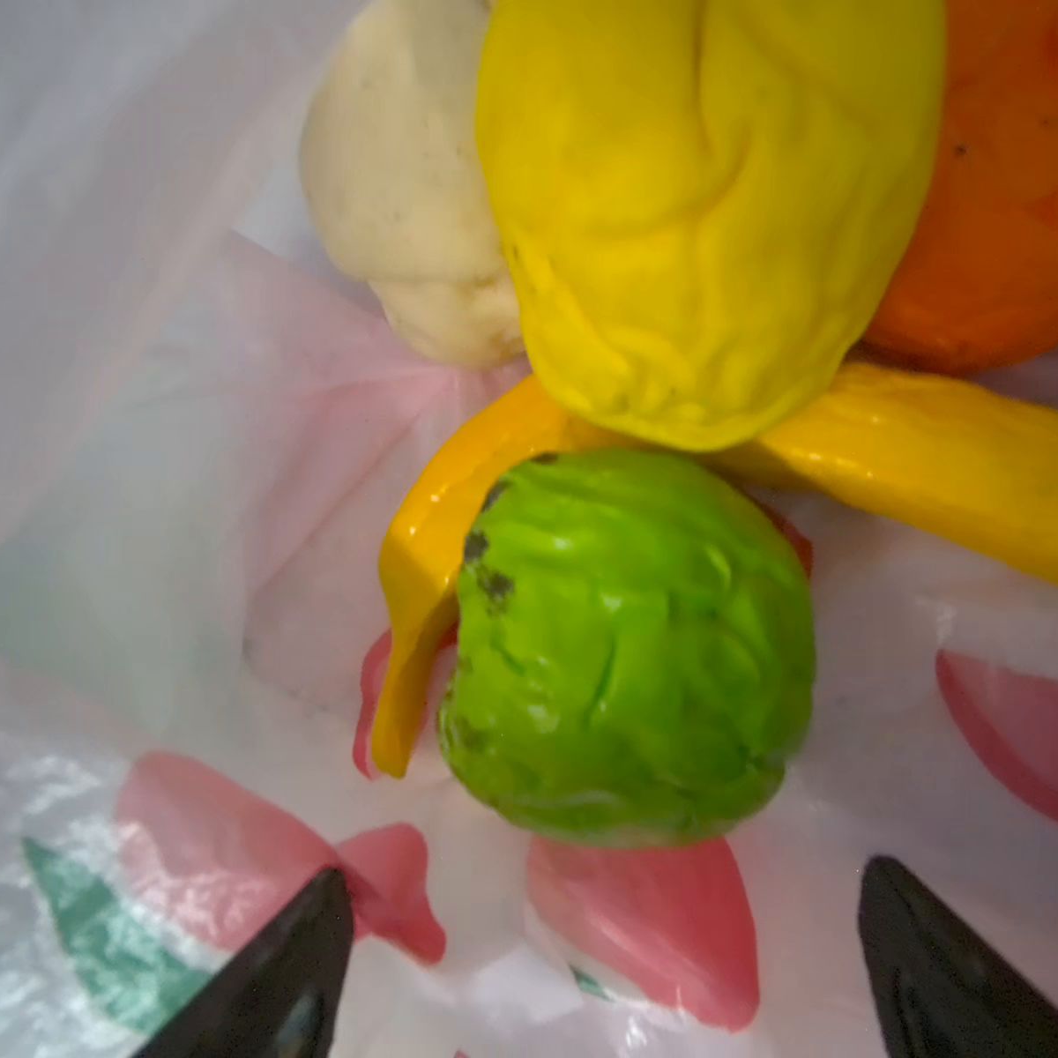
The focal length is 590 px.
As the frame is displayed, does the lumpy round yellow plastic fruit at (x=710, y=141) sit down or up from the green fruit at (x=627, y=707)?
Up.
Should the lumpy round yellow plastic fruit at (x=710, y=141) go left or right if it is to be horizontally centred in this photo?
Left.
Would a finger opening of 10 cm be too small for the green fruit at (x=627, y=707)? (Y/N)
N.
